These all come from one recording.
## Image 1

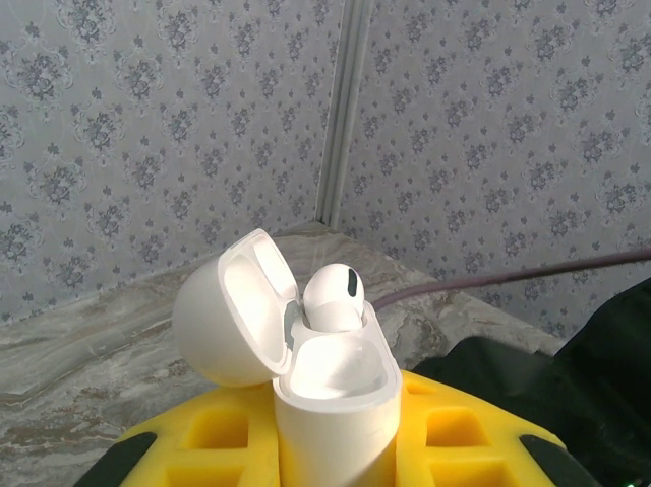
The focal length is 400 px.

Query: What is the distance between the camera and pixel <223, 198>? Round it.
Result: Roughly 0.72m
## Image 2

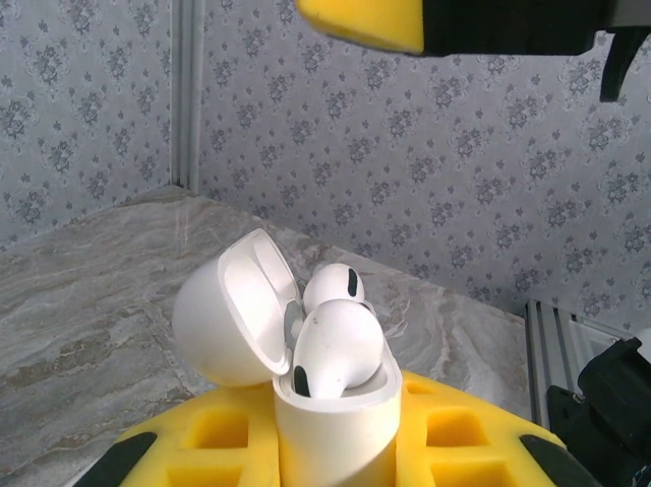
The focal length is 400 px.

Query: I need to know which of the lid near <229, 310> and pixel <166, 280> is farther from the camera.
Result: Pixel <166, 280>
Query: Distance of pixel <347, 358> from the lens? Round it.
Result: Roughly 0.06m
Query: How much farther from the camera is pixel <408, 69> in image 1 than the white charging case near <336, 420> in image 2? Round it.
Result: 0.70m
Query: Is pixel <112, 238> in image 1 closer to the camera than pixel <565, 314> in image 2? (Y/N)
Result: Y
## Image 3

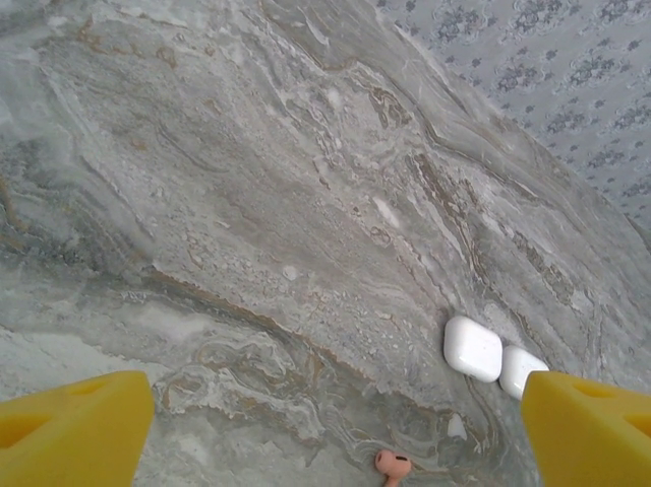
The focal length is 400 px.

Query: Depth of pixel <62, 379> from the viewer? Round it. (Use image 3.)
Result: Roughly 0.18m
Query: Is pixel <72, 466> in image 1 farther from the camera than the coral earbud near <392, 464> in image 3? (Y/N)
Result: Y
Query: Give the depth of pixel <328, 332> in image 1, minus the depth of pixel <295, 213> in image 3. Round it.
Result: -0.20m
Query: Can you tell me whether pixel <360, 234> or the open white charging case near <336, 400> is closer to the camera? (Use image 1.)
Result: The open white charging case near <336, 400>
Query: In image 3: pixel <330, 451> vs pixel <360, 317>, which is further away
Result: Pixel <360, 317>
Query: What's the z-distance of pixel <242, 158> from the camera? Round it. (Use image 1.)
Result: Roughly 0.72m
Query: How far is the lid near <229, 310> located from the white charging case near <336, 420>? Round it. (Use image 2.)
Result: Roughly 0.02m
